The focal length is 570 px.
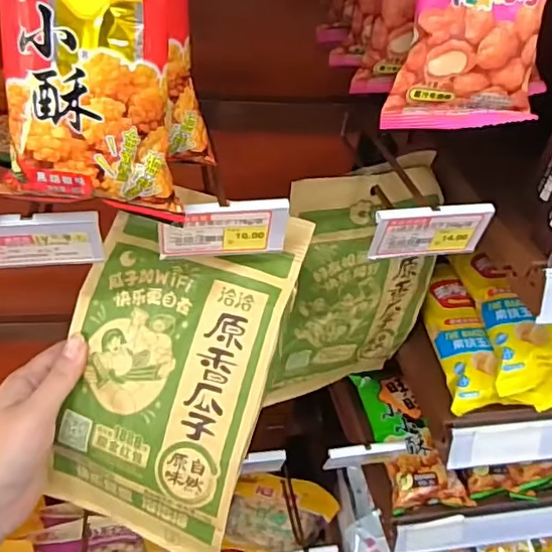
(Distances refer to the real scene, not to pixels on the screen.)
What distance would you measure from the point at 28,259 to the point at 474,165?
37.6cm

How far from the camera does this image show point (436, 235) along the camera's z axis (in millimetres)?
402

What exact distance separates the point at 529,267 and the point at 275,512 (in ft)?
2.14

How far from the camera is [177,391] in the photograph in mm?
385

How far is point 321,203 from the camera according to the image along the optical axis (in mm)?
465

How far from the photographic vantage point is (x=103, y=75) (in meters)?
0.26

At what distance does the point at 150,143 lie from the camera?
286mm

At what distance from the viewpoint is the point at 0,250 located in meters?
0.34

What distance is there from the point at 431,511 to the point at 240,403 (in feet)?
1.35

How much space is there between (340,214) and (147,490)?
10.37 inches

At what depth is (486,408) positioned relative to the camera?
549mm

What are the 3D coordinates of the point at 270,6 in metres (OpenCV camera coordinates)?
(-0.007, -0.283, 0.576)

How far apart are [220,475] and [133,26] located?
27.6cm

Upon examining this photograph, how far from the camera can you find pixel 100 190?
28.9 cm

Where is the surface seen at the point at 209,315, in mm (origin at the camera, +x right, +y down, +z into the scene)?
(-47, 26, 389)

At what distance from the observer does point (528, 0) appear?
29.5 centimetres

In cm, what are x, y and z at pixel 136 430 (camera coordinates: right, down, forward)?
(-9.7, 10.5, 39.1)
